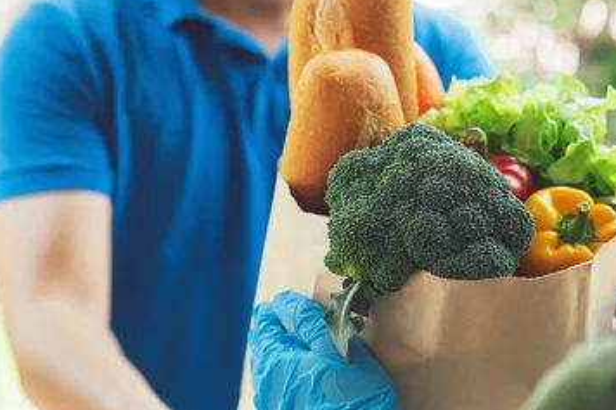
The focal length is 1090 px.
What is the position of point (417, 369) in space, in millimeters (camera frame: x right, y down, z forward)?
(88, 132, 868)

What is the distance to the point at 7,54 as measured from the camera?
1.23 m

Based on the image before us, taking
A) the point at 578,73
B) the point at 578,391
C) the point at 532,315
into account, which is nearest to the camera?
the point at 578,391

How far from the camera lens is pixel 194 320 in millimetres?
1281

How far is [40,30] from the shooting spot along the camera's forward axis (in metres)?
1.24

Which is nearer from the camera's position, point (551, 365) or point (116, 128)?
point (551, 365)

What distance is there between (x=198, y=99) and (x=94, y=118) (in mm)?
120

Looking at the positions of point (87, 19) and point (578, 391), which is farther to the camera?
point (87, 19)

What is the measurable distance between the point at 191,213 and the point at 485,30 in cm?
394

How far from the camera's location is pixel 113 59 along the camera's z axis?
1254 millimetres

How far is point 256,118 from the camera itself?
1.28 m

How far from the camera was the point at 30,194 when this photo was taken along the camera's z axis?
47.3 inches

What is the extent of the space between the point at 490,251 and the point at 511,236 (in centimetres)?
4

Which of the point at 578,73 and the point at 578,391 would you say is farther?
the point at 578,73

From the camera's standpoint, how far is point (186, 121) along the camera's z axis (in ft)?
4.16

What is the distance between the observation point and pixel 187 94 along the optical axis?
127 centimetres

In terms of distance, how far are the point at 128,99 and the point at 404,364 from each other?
21.1 inches

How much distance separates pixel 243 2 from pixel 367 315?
0.59 metres

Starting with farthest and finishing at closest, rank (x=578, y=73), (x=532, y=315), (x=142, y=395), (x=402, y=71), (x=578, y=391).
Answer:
(x=578, y=73)
(x=142, y=395)
(x=402, y=71)
(x=532, y=315)
(x=578, y=391)

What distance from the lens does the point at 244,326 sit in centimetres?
130

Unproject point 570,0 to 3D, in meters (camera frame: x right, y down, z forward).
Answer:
(1.17, -0.91, 4.85)

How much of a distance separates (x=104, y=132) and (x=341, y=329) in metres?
0.51

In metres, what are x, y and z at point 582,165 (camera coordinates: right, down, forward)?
(0.24, -0.04, 0.95)
